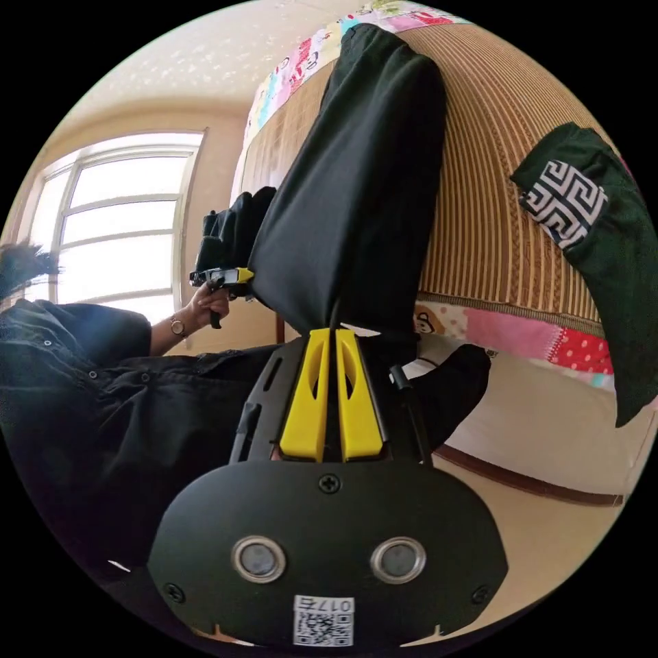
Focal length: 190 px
Question: If I'm looking through this camera, how far away is the point at (209,194)? Tell me briefly.
Answer: Estimated at 1.028 m.

Question: If I'm looking through this camera, how far away is the point at (289,427)? Tell me briefly.
Answer: Estimated at 0.065 m.

Question: If I'm looking through this camera, how far away is the point at (436,295)? Tell me briefly.
Answer: Estimated at 0.195 m.

Question: If I'm looking through this camera, how far away is the point at (196,251)? Tell me briefly.
Answer: Estimated at 1.144 m.

Question: If I'm looking through this camera, how far away is the point at (226,181)? Tell me briefly.
Answer: Estimated at 1.040 m.

Question: If I'm looking through this camera, how far away is the point at (184,212)? Tell me briefly.
Answer: Estimated at 1.002 m.

